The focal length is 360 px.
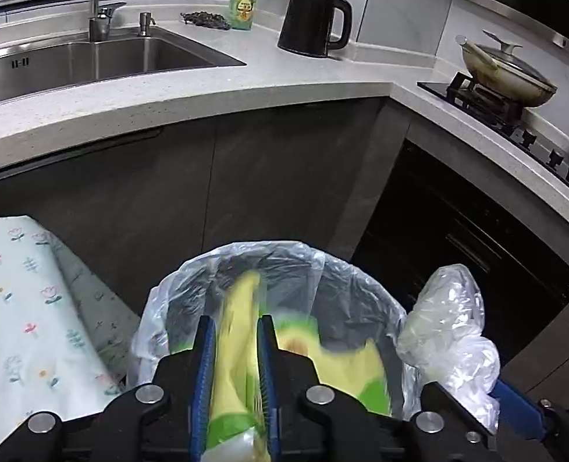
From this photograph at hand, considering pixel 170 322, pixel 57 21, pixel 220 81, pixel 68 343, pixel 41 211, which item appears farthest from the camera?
pixel 57 21

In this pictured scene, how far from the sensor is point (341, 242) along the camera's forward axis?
1.15 metres

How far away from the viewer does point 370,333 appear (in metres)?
0.36

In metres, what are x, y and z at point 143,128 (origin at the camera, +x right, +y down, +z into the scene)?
(-0.186, -0.138, 0.439)

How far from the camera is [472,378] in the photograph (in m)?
0.15

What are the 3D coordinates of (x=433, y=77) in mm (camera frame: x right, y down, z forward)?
(518, -509, 1059)

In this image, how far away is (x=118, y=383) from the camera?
23.2 cm

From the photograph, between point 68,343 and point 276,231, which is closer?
point 68,343

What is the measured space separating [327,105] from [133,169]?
0.43 metres

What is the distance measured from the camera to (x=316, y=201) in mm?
941

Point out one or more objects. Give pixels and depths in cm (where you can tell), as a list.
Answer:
- yellow-and-green wrapper [235,379]
- table [14,297]: 23.8 cm
- stove [522,138]: 79.4 cm
- steel sink [82,69]: 70.5 cm
- green soap bottle [245,3]: 86.7 cm
- bin [280,273]: 36.7 cm

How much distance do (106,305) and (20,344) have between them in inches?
9.56

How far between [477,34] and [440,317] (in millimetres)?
1338

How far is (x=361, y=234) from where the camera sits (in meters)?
1.09

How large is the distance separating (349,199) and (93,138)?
2.629ft

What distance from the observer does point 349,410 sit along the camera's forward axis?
0.242 feet

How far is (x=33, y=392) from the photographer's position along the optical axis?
0.19m

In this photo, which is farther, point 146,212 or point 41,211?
point 146,212
